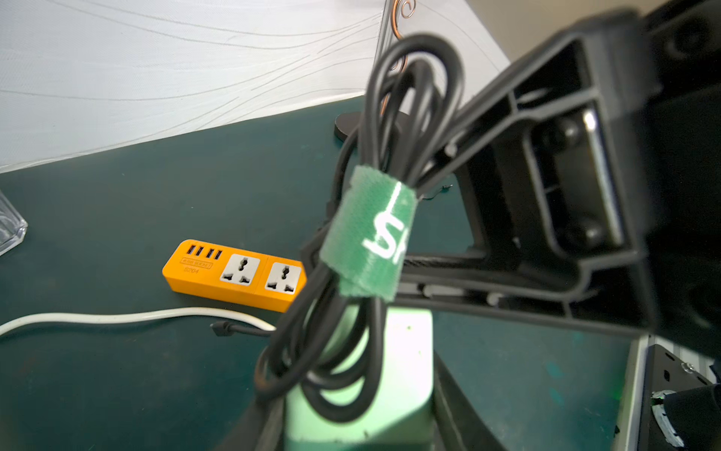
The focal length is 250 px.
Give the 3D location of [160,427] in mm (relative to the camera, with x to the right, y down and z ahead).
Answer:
(-165, 166, 213)

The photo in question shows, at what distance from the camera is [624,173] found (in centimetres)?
5.7

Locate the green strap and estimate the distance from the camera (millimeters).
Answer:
[367, 230], 64 millimeters

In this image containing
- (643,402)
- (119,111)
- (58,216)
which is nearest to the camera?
(643,402)

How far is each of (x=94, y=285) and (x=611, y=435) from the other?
58.0cm

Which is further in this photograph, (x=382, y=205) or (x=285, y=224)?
(x=285, y=224)

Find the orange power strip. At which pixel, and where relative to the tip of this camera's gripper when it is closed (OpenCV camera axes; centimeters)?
(234, 273), offset (-13.2, 0.6, 17.8)

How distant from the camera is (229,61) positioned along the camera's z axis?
1.510ft

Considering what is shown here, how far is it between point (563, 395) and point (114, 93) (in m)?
0.699

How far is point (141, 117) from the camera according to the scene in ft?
1.341

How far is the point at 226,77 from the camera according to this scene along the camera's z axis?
472 mm

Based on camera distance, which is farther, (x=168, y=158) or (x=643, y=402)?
(x=168, y=158)

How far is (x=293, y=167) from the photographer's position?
1.521 ft

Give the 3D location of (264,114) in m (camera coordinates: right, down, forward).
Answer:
(-0.207, -0.218, 0.572)

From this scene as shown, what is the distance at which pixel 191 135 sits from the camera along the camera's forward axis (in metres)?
0.470

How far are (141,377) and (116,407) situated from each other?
2.3 cm

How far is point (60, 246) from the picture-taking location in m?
0.294

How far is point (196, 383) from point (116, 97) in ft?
1.311

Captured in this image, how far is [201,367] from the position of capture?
0.244 meters
